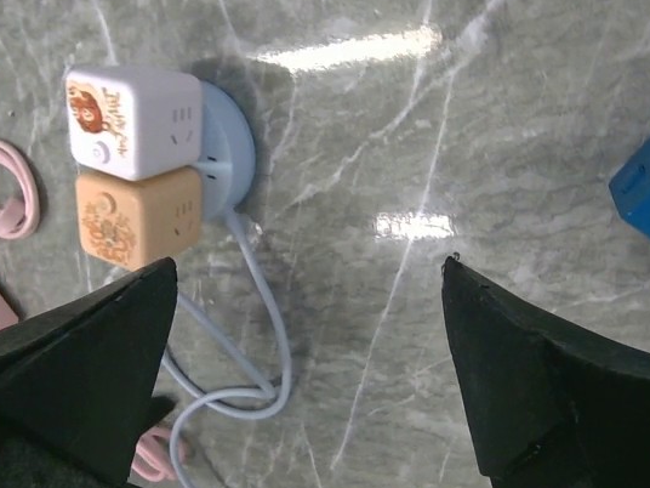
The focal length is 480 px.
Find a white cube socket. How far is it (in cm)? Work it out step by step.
Position in the image: (135, 115)
Edge pixels: (69, 123), (201, 123)
Apparent size = 201 - 69 = 132 px
Actual size ≈ 7.5 cm
Distance = focal length * actual size / apparent size = 480 * 7.5 / 132 = 27.3 cm
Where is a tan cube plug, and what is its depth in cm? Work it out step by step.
Position in the image: (135, 222)
Edge pixels: (79, 222), (200, 217)
Apparent size = sqrt((200 - 79)^2 + (222 - 217)^2) = 121 px
Actual size ≈ 7.5 cm
Distance = focal length * actual size / apparent size = 480 * 7.5 / 121 = 29.8 cm
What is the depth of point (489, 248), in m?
0.285
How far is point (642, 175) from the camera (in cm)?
20.8
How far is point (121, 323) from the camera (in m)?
0.111
